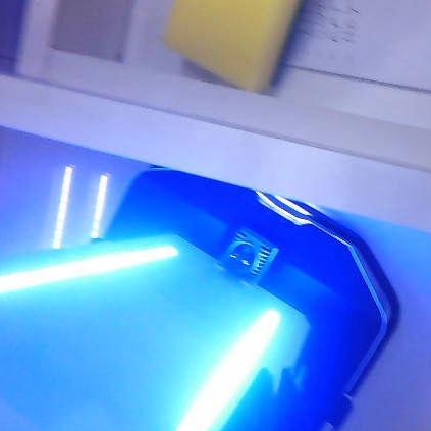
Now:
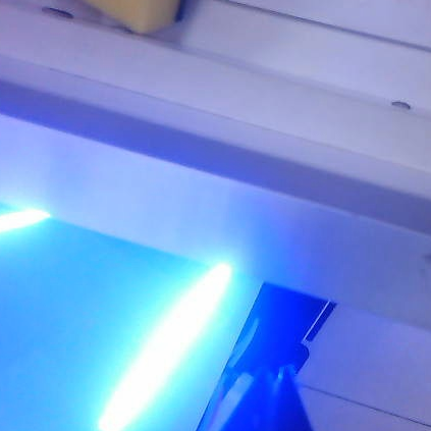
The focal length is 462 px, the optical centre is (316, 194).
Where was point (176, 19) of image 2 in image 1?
[273, 83]
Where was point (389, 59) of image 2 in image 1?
out of view
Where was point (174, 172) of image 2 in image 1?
[320, 154]
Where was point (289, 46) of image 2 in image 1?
[356, 99]
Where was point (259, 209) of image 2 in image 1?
[371, 174]
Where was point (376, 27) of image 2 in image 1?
[422, 82]
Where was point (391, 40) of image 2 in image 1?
out of view
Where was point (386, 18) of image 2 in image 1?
[429, 76]
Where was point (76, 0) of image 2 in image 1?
[198, 72]
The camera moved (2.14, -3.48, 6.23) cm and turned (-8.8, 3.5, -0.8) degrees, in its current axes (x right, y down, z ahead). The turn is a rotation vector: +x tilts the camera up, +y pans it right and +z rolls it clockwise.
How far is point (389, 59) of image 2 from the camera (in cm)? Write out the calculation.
Match in image 1: out of view, so can't triangulate
Estimated depth ~ 21.7 cm
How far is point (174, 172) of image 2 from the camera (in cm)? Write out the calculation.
Match in image 1: (320, 154)
Lens distortion: small
With the camera's turn undone = (320, 154) rotated by (8.8, -3.5, 0.8) degrees = (293, 81)
Disparity in x = 293 - 174 = 119 px
Pixels from centre = 293 - 316 = -23 px
Depth = (focal length * move right - pixels from centre * move ahead) / disparity = (462 * 2.14 - (-23) * 6.23) / 119 = (988.68 - (-143.29)) / 119 = 1131.97 / 119 = 9.5 cm
